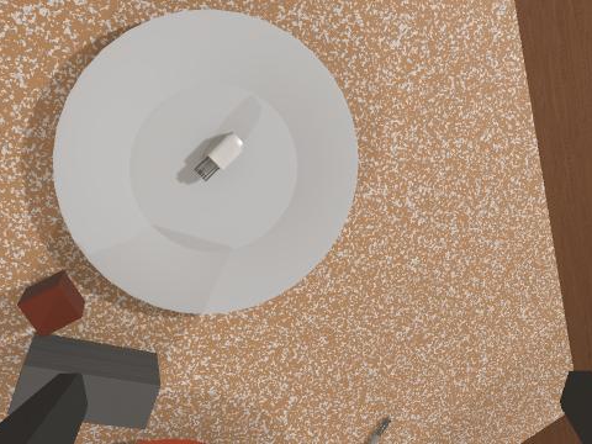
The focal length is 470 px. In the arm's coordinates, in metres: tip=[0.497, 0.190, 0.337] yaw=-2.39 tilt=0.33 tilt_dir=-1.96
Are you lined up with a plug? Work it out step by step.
Plug: at (220, 156)
Spot straight below the gripper: (175, 167)
Error right in the picture ≈ 0.032 m
Error up in the picture ≈ 0.009 m
Picture right, in the arm's axes = (cos(yaw), sin(yaw)) = (cos(-2.39), sin(-2.39)) = (-0.731, -0.683)
Picture up, in the arm's axes = (-sin(yaw), cos(yaw)) = (0.683, -0.731)
Move = error right × picture right + error up × picture up = 0.032 × (-0.731, -0.683) + 0.009 × (0.683, -0.731) = (-0.017, -0.028) m
Target = tip + move = (0.497, 0.190) + (-0.017, -0.028) = (0.480, 0.162) m
Length of the move = √((-0.017)² + (-0.028)²) = 0.033 m
Lined up (within 0.02 m)? 0.033 ≥ 0.02, so no
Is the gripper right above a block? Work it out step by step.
Block: at (106, 378)
Spot straight below the gripper: (175, 167)
Error right in the picture ≈ -0.060 m
Error up in the picture ≈ -0.143 m
Picture right, in the arm's axes = (cos(yaw), sin(yaw)) = (cos(-2.39), sin(-2.39)) = (-0.731, -0.683)
Picture up, in the arm's axes = (-sin(yaw), cos(yaw)) = (0.683, -0.731)
Move = error right × picture right + error up × picture up = -0.060 × (-0.731, -0.683) + (-0.143) × (0.683, -0.731) = (-0.054, 0.146) m
Target = tip + move = (0.497, 0.190) + (-0.054, 0.146) = (0.443, 0.336) m
Length of the move = √((-0.054)² + 0.146²) = 0.156 m
Lined up (within 0.02 m)? 0.156 ≥ 0.02, so no
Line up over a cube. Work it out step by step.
Cube: at (52, 304)
Spot straight below the gripper: (175, 167)
Error right in the picture ≈ -0.091 m
Error up in the picture ≈ -0.090 m
Picture right, in the arm's axes = (cos(yaw), sin(yaw)) = (cos(-2.39), sin(-2.39)) = (-0.731, -0.683)
Picture up, in the arm's axes = (-sin(yaw), cos(yaw)) = (0.683, -0.731)
Move = error right × picture right + error up × picture up = -0.091 × (-0.731, -0.683) + (-0.090) × (0.683, -0.731) = (0.005, 0.128) m
Target = tip + move = (0.497, 0.190) + (0.005, 0.128) = (0.502, 0.318) m
Length of the move = √(0.005² + 0.128²) = 0.128 m
Lined up to begin with (within 0.02 m)? 0.128 ≥ 0.02, so no
